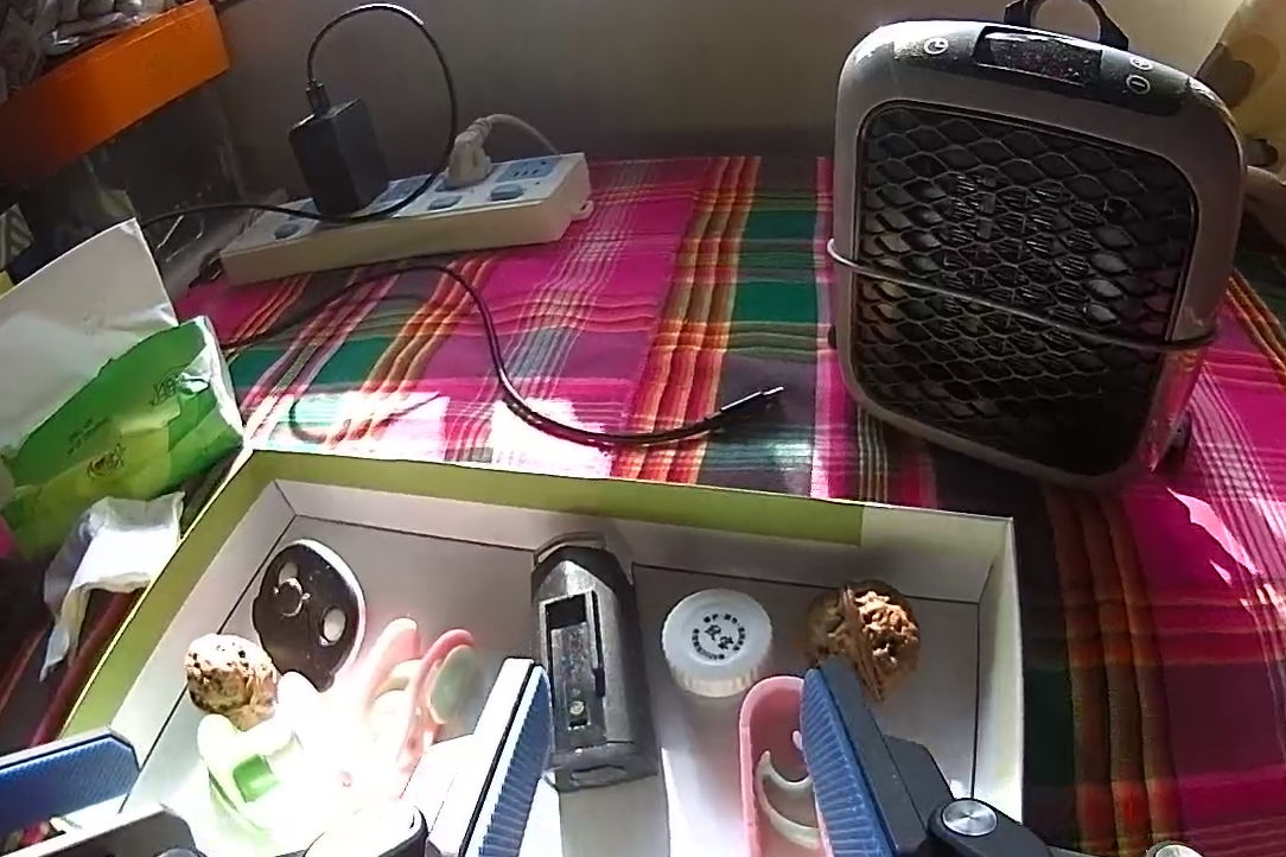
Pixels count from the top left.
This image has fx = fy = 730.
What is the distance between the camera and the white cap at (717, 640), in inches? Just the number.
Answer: 6.7
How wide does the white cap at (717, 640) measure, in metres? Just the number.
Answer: 0.026
